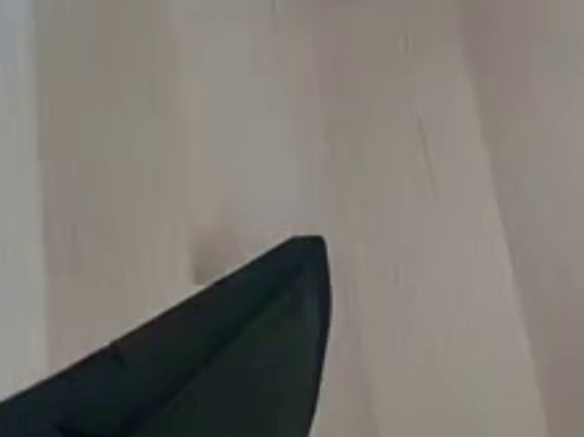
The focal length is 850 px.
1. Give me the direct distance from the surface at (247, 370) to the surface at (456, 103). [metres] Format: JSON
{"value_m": 0.189}
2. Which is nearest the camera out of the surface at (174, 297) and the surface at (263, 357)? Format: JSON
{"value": "surface at (263, 357)"}
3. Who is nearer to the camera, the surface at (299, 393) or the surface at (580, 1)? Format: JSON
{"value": "surface at (299, 393)"}
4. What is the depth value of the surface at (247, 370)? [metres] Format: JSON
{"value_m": 0.084}
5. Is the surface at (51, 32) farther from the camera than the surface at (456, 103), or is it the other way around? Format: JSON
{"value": "surface at (51, 32)"}
